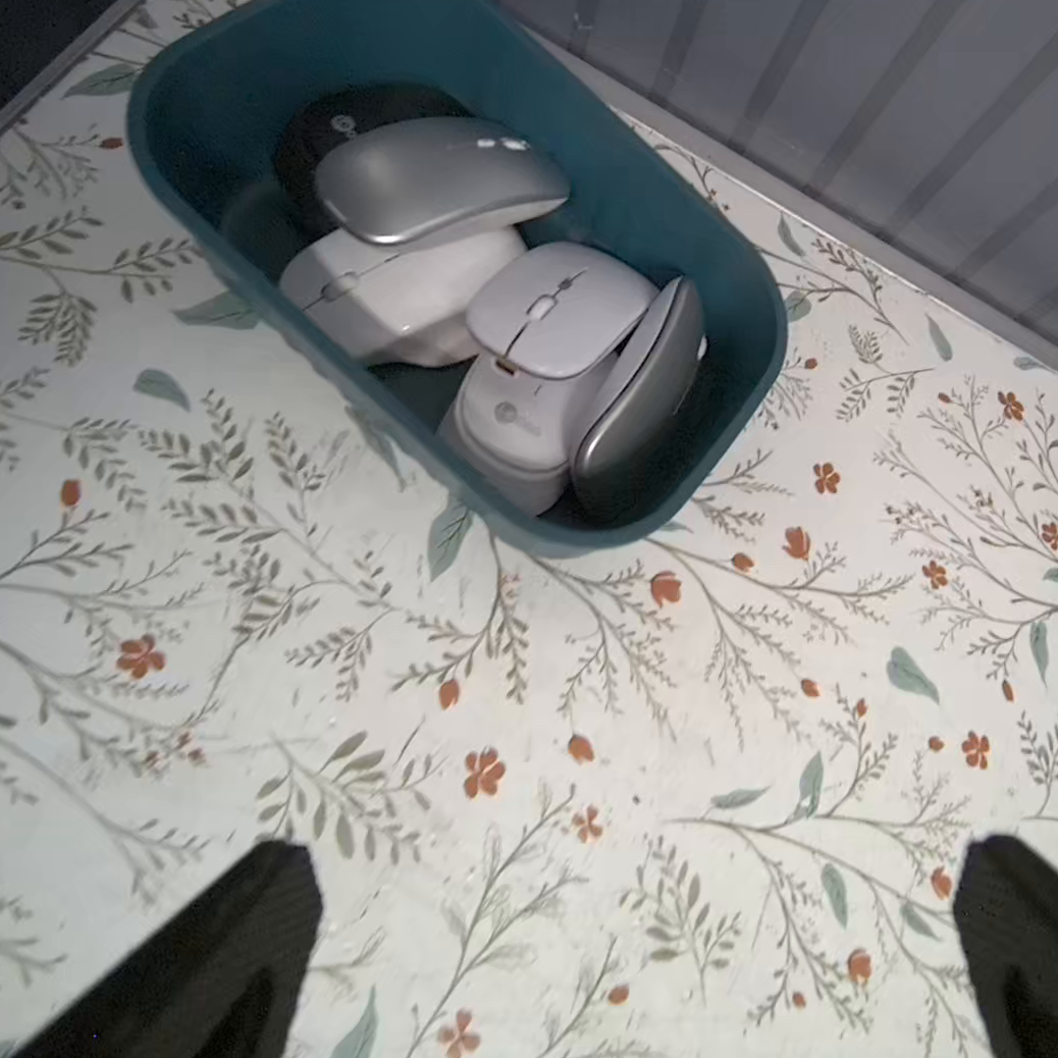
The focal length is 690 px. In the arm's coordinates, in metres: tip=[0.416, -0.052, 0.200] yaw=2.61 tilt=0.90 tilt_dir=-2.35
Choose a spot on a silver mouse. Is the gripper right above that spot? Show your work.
Silver mouse: at (439, 179)
Where the gripper would land: (480, 820)
Gap right in the picture ≈ -0.041 m
Gap up in the picture ≈ 0.225 m
Picture right, in the arm's axes = (cos(yaw), sin(yaw)) = (cos(2.61), sin(2.61)) = (-0.862, 0.507)
Picture up, in the arm's axes = (-sin(yaw), cos(yaw)) = (-0.507, -0.862)
Move = gap right × picture right + gap up × picture up = -0.041 × (-0.862, 0.507) + 0.225 × (-0.507, -0.862) = (-0.079, -0.215) m
Goal = tip + move = (0.416, -0.052) + (-0.079, -0.215) = (0.337, -0.267) m
Length of the move = √((-0.079)² + (-0.215)²) = 0.229 m
Lined up (within 0.02 m)? 0.229 ≥ 0.02, so no
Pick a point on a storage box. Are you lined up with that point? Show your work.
Storage box: at (726, 291)
Where the gripper would land: (480, 820)
Gap right in the picture ≈ 0.090 m
Gap up in the picture ≈ 0.210 m
Picture right, in the arm's axes = (cos(yaw), sin(yaw)) = (cos(2.61), sin(2.61)) = (-0.862, 0.507)
Picture up, in the arm's axes = (-sin(yaw), cos(yaw)) = (-0.507, -0.862)
Move = gap right × picture right + gap up × picture up = 0.090 × (-0.862, 0.507) + 0.210 × (-0.507, -0.862) = (-0.184, -0.135) m
Goal = tip + move = (0.416, -0.052) + (-0.184, -0.135) = (0.232, -0.187) m
Length of the move = √((-0.184)² + (-0.135)²) = 0.228 m
Lined up (within 0.02 m)? 0.228 ≥ 0.02, so no
